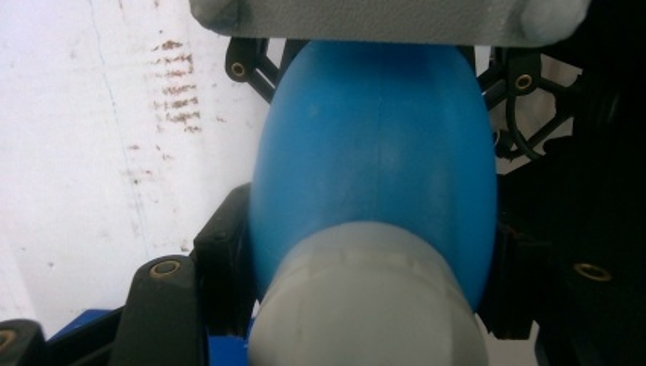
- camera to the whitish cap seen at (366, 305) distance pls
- 51 mm
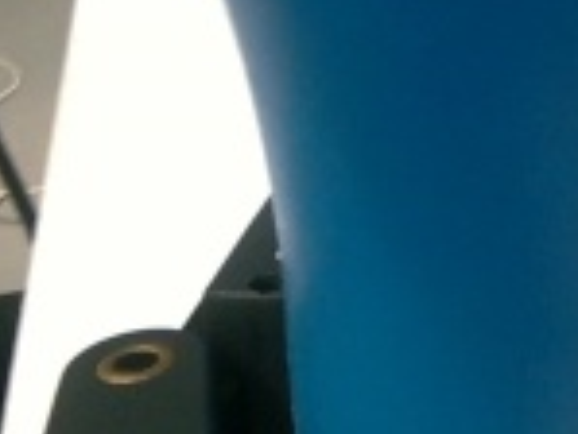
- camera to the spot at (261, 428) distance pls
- 86 mm
